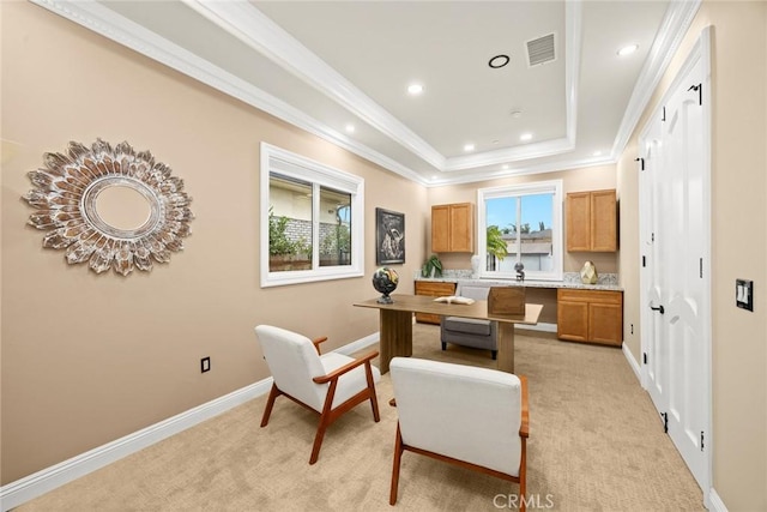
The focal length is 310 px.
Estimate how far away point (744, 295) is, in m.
1.289
